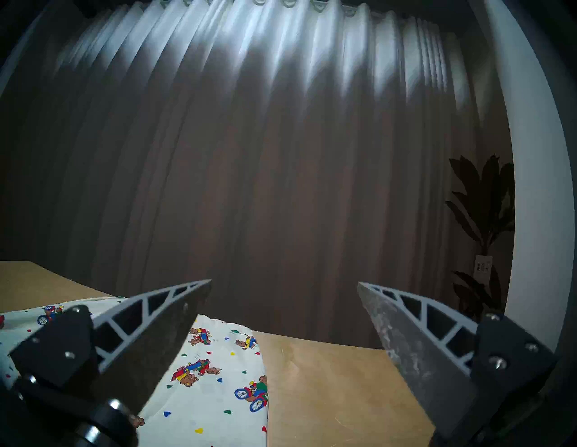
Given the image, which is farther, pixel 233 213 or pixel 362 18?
pixel 362 18

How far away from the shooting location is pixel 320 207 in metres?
1.176

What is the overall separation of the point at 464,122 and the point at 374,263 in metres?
1.131

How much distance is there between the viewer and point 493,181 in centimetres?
82.3

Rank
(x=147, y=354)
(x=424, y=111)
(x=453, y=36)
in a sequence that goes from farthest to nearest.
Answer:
(x=453, y=36)
(x=424, y=111)
(x=147, y=354)

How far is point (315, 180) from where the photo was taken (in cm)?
119.7

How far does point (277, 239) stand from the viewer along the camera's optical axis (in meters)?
1.174

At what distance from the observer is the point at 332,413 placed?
0.878 feet

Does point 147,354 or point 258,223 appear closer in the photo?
point 147,354

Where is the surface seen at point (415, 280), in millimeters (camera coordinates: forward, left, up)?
(1104, -692, -311)

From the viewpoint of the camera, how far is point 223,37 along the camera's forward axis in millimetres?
1319

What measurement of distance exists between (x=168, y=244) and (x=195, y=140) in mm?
608

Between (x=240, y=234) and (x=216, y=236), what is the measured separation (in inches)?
4.93

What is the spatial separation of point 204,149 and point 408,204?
1.182 metres

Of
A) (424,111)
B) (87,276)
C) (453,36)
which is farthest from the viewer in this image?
(453,36)

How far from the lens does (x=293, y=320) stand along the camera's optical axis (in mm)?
1122

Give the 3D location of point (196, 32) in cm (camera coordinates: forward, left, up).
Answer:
(129.9, 61.5, 132.0)

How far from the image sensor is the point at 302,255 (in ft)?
3.798

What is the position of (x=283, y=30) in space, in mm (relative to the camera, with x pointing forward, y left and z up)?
(1369, 13, 1350)

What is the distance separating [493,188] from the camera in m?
0.829

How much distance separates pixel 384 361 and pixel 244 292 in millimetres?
821

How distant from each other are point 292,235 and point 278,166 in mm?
393
